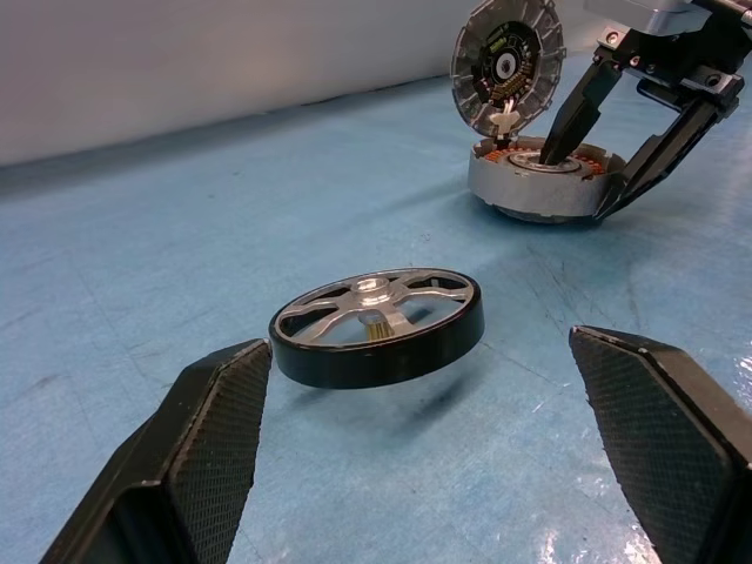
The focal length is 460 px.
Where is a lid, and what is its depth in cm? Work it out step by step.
Position in the image: (510, 52)
Edge pixels: (451, 68), (561, 68)
Span in the image = 561 - 451 = 110 px
Physical span: about 7.0 cm
Distance = focal length * physical span / span in the image = 460 * 7.0 / 110 = 29.3 cm
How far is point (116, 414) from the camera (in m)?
0.174
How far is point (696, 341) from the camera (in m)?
0.191
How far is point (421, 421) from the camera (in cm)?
16.3
